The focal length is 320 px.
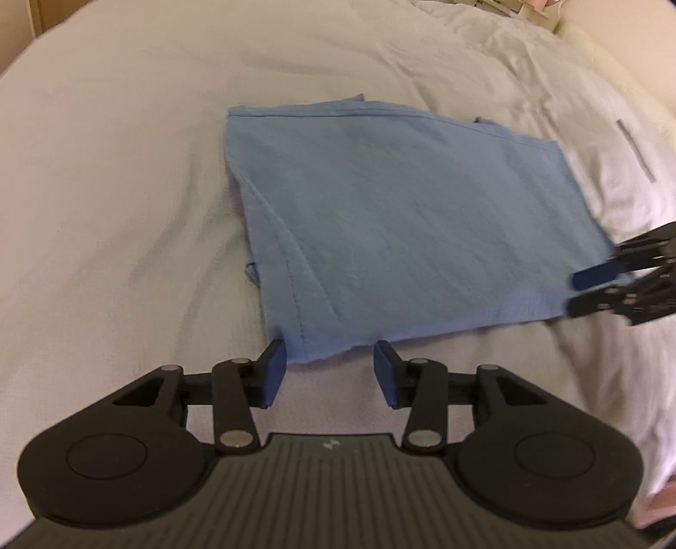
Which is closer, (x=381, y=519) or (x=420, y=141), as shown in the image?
(x=381, y=519)

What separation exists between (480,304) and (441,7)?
108.3cm

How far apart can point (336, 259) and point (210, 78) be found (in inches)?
11.05

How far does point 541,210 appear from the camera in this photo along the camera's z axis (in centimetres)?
32.5

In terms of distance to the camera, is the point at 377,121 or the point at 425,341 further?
the point at 377,121

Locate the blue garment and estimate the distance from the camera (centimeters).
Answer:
(402, 219), 25.8 centimeters

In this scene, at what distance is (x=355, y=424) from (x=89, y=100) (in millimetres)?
416

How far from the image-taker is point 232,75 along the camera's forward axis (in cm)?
32.3

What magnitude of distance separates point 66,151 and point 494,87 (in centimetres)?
65.9

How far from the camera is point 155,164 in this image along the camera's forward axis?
0.780ft

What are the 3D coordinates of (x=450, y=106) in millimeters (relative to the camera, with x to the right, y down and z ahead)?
(162, -239, 399)

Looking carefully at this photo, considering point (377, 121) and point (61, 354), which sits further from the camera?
point (377, 121)

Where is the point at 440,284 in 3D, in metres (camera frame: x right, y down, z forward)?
(0.073, 0.007, 0.225)

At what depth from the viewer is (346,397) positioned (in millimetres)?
176

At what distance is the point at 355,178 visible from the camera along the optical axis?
27.1 centimetres

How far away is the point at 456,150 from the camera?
337mm

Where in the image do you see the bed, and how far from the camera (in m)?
(123, 188), 0.219 m

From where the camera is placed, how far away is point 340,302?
20.5 centimetres

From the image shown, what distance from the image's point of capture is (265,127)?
27.9 cm
